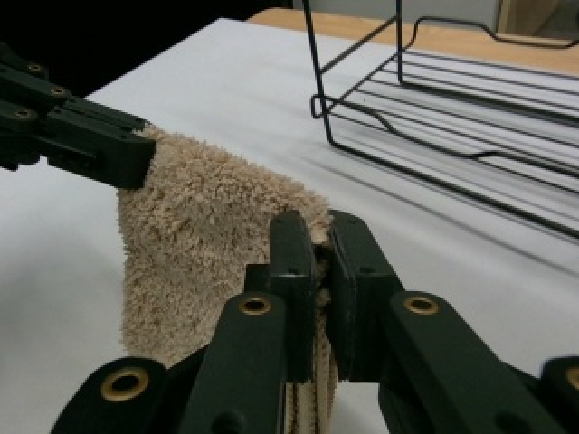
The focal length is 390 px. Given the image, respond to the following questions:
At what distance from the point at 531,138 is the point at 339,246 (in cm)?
26.4

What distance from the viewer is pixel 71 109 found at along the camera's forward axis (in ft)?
0.500

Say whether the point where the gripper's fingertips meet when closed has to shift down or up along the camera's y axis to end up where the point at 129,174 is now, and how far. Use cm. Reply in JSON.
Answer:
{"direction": "up", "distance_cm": 2.3}

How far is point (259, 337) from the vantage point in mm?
61

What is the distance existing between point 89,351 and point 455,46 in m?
0.457

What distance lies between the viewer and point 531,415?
48mm

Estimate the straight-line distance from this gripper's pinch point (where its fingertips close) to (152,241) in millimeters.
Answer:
83

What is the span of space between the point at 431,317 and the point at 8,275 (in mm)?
340

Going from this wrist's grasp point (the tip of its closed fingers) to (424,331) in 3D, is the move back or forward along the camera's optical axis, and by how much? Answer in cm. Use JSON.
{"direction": "back", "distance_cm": 5.0}

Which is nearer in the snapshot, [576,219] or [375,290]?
[375,290]

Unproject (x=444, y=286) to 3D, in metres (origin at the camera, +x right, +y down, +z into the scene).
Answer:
(0.086, 0.039, 0.221)

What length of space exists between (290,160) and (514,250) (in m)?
0.176

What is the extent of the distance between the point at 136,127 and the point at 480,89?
0.300 meters

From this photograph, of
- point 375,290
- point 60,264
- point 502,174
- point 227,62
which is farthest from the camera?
point 227,62

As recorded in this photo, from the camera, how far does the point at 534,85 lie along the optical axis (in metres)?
0.329

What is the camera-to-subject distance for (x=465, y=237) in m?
0.241

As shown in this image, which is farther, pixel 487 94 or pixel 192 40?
pixel 192 40

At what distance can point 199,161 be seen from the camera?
0.148 m

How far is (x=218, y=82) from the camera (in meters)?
0.456

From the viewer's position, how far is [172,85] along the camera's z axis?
0.477 meters

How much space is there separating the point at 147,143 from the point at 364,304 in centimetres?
11.4

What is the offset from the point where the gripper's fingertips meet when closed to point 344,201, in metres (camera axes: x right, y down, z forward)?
(0.033, -0.017, 0.169)

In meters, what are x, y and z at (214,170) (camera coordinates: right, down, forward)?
(-0.028, -0.017, 0.144)

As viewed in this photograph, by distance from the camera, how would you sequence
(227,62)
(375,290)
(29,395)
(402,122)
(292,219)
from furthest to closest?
(227,62), (402,122), (29,395), (292,219), (375,290)

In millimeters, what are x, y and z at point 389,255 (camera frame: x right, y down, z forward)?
(61, 24, 242)

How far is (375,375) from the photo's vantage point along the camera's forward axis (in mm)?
81

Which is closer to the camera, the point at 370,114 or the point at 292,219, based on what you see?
the point at 292,219
